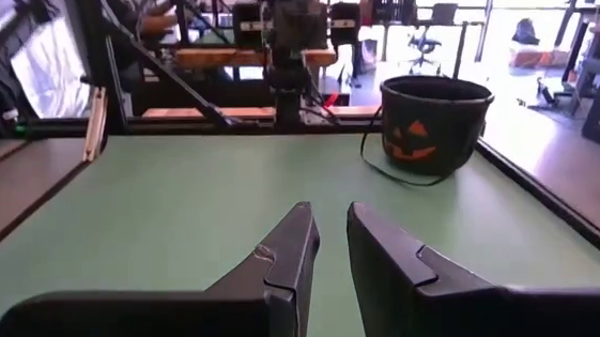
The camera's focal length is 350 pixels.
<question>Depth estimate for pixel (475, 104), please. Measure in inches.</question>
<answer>about 21.5 inches</answer>
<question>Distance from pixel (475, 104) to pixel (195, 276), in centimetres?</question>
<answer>about 47.6 centimetres</answer>
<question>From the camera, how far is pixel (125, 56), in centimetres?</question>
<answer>about 84.3 centimetres</answer>
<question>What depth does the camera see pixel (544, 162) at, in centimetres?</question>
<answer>about 271.5 centimetres</answer>
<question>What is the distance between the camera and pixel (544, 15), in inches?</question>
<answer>about 166.0 inches</answer>
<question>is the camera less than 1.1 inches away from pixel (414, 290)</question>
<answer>nope</answer>
